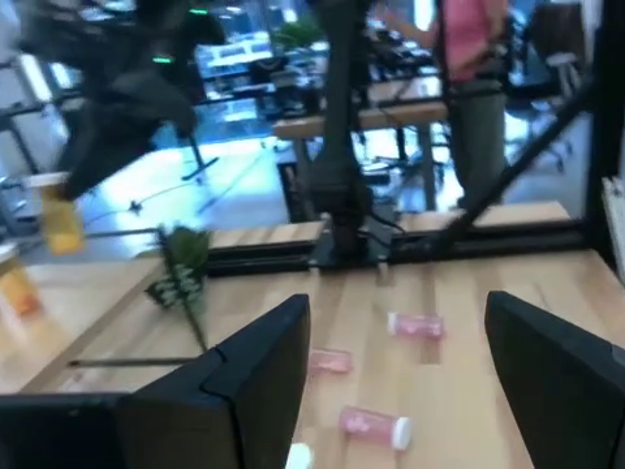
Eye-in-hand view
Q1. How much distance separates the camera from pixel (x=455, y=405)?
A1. 15.3 in

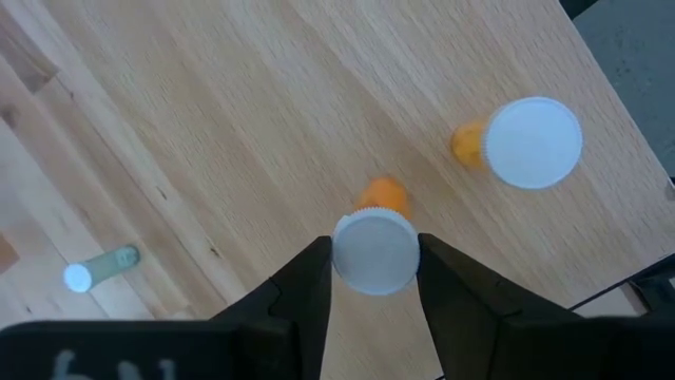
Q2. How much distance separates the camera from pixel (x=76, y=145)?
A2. 13.3 in

